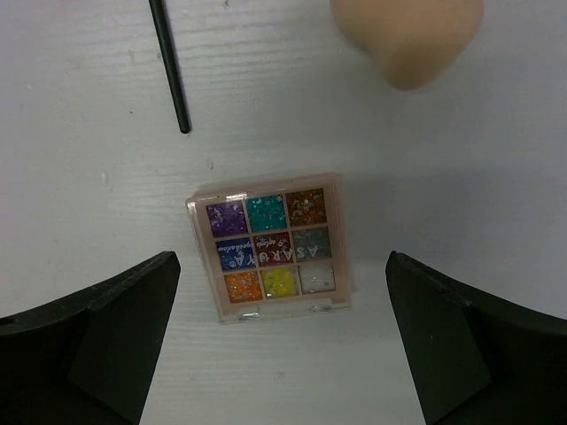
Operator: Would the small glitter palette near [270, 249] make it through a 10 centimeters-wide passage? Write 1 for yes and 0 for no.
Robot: 1
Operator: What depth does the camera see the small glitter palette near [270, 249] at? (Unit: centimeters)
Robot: 17.2
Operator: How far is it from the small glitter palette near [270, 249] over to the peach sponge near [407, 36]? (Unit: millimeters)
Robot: 107
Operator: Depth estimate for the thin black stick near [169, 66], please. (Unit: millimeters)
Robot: 147
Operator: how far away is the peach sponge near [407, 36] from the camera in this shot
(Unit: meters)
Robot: 0.115
